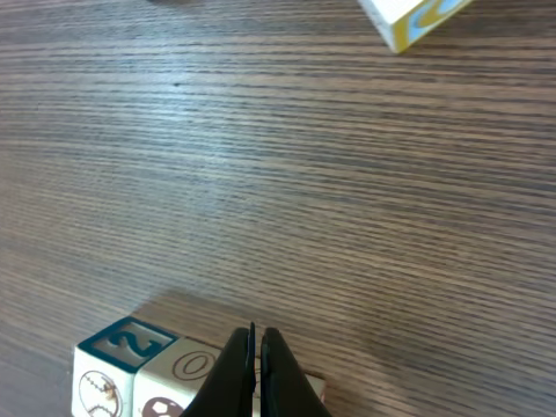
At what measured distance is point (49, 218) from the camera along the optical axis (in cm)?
17.1

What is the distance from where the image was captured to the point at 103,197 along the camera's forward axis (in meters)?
0.158

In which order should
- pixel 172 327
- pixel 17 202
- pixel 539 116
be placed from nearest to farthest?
pixel 539 116
pixel 172 327
pixel 17 202

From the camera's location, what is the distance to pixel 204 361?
0.137 meters

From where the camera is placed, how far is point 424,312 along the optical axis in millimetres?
119

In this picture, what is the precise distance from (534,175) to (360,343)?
7.2cm

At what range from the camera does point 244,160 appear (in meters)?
0.133

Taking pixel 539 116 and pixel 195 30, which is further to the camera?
pixel 195 30

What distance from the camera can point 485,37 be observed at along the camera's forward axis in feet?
0.344

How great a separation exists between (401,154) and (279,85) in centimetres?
4.5

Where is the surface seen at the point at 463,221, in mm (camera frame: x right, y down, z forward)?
(54, 4, 113)

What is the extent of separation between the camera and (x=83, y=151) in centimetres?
15.8

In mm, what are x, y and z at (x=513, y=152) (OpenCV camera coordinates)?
(65, -15, 106)

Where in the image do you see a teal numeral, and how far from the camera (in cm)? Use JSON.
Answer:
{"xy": [131, 344], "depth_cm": 14.2}

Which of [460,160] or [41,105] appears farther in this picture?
[41,105]

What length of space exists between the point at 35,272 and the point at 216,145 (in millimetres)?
120

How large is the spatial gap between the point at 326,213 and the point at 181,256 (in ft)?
0.200

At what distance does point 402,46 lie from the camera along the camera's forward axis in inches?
4.18
